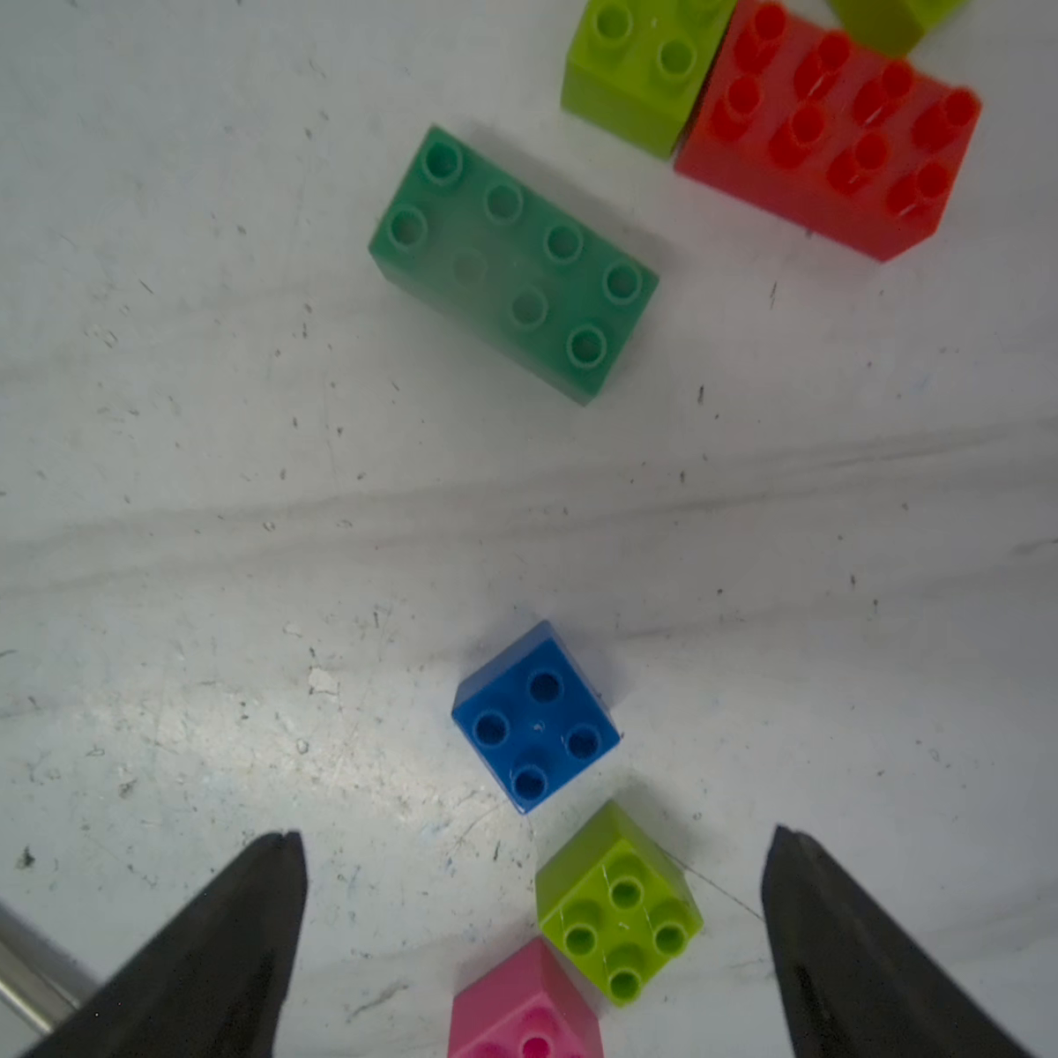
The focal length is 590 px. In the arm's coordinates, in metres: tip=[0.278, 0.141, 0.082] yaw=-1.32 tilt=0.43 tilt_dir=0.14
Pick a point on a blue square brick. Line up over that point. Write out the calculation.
Blue square brick: pixel (536, 720)
Where the gripper would land: (526, 734)
Gap right in the picture: about 0.002 m
Gap up in the picture: about 0.004 m
Picture right, in the arm's axes = (cos(yaw), sin(yaw)) = (cos(-1.32), sin(-1.32)) = (0.248, -0.969)
Picture up, in the arm's axes = (-sin(yaw), cos(yaw)) = (0.969, 0.248)
Move = gap right * picture right + gap up * picture up = 0.002 * (0.248, -0.969) + 0.004 * (0.969, 0.248) = (0.004, -0.001) m
Goal = tip + move = (0.278, 0.141) + (0.004, -0.001) = (0.282, 0.140) m
Length of the move = sqrt(0.004^2 + (-0.001)^2) = 0.004 m
Already lined up (within 0.02 m)? 0.004 < 0.02, so yes
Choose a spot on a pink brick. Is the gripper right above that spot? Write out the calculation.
Pink brick: pixel (523, 1007)
Where the gripper would land: (526, 734)
Gap right in the picture: about -0.001 m
Gap up in the picture: about -0.071 m
Picture right, in the arm's axes = (cos(yaw), sin(yaw)) = (cos(-1.32), sin(-1.32)) = (0.248, -0.969)
Picture up, in the arm's axes = (-sin(yaw), cos(yaw)) = (0.969, 0.248)
Move = gap right * picture right + gap up * picture up = -0.001 * (0.248, -0.969) + (-0.071) * (0.969, 0.248) = (-0.069, -0.017) m
Goal = tip + move = (0.278, 0.141) + (-0.069, -0.017) = (0.209, 0.124) m
Length of the move = sqrt((-0.069)^2 + (-0.017)^2) = 0.071 m
Lined up (within 0.02 m)? 0.071 >= 0.02, so no
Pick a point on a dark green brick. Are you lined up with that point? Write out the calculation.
Dark green brick: pixel (510, 262)
Where the gripper would land: (526, 734)
Gap right in the picture: about -0.005 m
Gap up in the picture: about 0.108 m
Picture right, in the arm's axes = (cos(yaw), sin(yaw)) = (cos(-1.32), sin(-1.32)) = (0.248, -0.969)
Picture up, in the arm's axes = (-sin(yaw), cos(yaw)) = (0.969, 0.248)
Move = gap right * picture right + gap up * picture up = -0.005 * (0.248, -0.969) + 0.108 * (0.969, 0.248) = (0.103, 0.032) m
Goal = tip + move = (0.278, 0.141) + (0.103, 0.032) = (0.381, 0.173) m
Length of the move = sqrt(0.103^2 + 0.032^2) = 0.108 m
Lined up (within 0.02 m)? 0.108 >= 0.02, so no
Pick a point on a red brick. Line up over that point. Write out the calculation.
Red brick: pixel (831, 130)
Where the gripper would land: (526, 734)
Gap right in the picture: about 0.072 m
Gap up in the picture: about 0.139 m
Picture right, in the arm's axes = (cos(yaw), sin(yaw)) = (cos(-1.32), sin(-1.32)) = (0.248, -0.969)
Picture up, in the arm's axes = (-sin(yaw), cos(yaw)) = (0.969, 0.248)
Move = gap right * picture right + gap up * picture up = 0.072 * (0.248, -0.969) + 0.139 * (0.969, 0.248) = (0.153, -0.035) m
Goal = tip + move = (0.278, 0.141) + (0.153, -0.035) = (0.431, 0.106) m
Length of the move = sqrt(0.153^2 + (-0.035)^2) = 0.157 m
Already lined up (within 0.02 m)? 0.157 >= 0.02, so no
